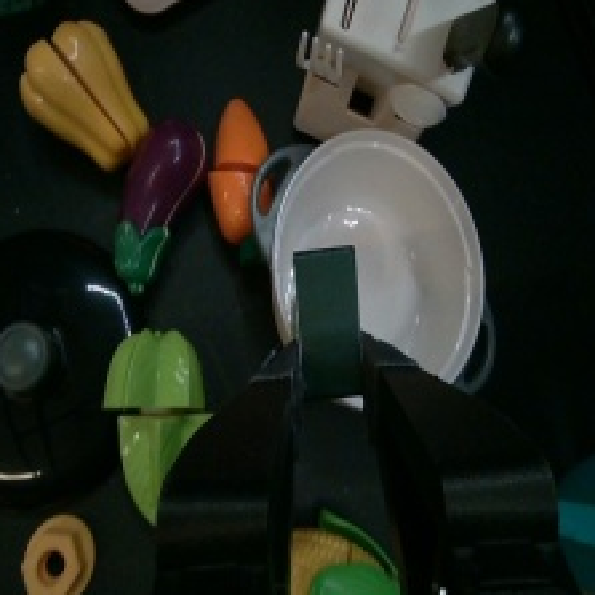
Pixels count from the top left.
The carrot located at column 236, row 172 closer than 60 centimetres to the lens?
Yes.
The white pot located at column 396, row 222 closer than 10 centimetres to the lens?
No.
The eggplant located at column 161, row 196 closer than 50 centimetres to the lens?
Yes.
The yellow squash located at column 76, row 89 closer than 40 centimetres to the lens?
Yes.
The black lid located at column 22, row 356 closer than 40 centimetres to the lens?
Yes.
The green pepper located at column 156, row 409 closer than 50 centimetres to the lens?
Yes.
